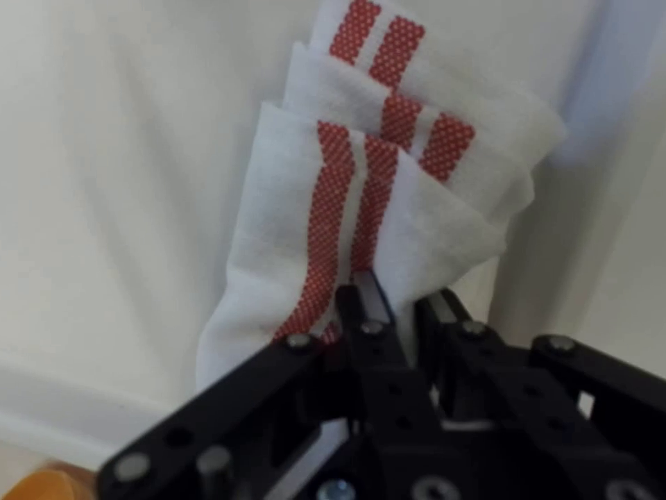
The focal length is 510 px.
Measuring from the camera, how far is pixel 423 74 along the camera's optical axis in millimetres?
145

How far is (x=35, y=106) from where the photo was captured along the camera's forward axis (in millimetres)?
182

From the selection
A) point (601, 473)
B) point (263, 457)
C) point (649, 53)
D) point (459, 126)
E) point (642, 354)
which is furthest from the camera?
point (642, 354)

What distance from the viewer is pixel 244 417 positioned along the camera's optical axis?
93mm

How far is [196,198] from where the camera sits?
7.39 inches

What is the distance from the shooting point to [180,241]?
191 mm

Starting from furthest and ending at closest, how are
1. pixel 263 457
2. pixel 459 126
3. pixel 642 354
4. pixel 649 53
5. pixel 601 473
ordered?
1. pixel 642 354
2. pixel 649 53
3. pixel 459 126
4. pixel 263 457
5. pixel 601 473

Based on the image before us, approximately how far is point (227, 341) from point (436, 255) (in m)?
0.074

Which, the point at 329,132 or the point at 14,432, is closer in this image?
the point at 329,132

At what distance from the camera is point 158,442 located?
0.281 feet

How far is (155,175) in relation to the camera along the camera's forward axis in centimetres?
18.6

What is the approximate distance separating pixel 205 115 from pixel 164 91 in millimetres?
17

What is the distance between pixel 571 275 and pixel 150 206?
156mm

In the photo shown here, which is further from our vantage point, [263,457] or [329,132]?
[329,132]

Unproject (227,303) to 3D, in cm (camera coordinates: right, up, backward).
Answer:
(-3.5, -1.8, -16.6)

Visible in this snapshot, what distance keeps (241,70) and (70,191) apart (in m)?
0.080

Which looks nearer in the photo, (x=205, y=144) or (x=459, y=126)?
(x=459, y=126)

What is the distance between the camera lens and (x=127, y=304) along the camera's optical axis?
196 mm

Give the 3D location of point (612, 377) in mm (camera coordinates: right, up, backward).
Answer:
(61, -28, -116)

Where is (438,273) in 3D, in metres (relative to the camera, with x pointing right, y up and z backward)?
(0.030, -0.007, -0.146)

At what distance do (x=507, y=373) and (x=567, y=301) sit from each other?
9.5 centimetres

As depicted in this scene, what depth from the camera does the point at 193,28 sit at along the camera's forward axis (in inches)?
6.95

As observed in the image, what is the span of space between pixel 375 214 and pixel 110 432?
13.1cm
